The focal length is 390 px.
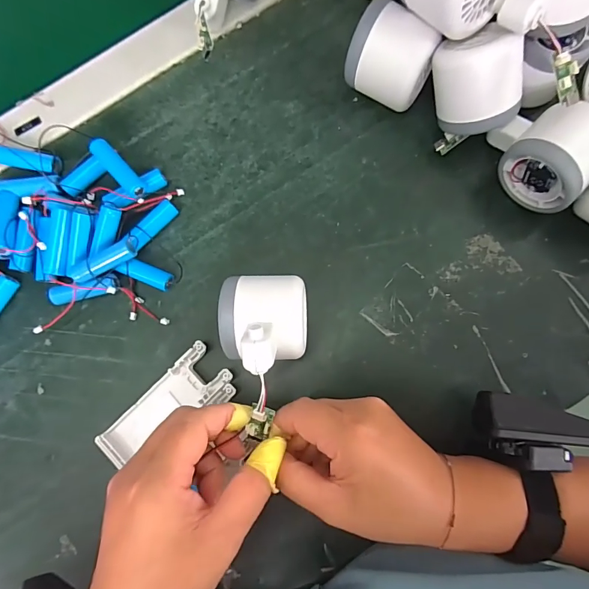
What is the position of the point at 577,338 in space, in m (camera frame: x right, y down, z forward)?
(0.216, 0.034, 0.278)

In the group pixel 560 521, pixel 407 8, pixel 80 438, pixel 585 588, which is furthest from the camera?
pixel 80 438

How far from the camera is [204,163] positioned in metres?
0.333

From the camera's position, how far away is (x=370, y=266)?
307 mm

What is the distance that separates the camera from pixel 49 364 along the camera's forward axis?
31.5 centimetres

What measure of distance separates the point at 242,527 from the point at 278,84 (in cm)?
32.8

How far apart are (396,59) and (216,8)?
0.498ft

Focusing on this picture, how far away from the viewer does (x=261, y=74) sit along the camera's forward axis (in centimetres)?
34.0

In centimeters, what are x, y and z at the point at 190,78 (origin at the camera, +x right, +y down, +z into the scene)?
(-8.6, -18.0, 34.6)

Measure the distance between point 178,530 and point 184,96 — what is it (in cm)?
32.3

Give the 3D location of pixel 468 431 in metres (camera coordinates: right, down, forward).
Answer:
(0.130, 0.102, 0.273)

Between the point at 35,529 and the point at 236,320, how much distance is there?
224mm

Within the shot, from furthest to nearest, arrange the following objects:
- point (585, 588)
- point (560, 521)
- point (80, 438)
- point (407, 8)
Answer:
point (80, 438) > point (407, 8) > point (560, 521) > point (585, 588)

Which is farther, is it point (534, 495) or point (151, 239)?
point (151, 239)

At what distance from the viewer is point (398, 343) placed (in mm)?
293

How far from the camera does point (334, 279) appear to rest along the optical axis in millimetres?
308

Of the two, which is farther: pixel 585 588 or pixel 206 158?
pixel 206 158

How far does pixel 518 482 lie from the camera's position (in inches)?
8.50

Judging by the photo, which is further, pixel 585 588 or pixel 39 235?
pixel 39 235

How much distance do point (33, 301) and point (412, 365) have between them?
0.304m

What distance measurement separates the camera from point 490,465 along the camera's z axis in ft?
0.740

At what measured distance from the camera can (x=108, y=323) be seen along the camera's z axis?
318 millimetres

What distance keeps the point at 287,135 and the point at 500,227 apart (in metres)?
0.188
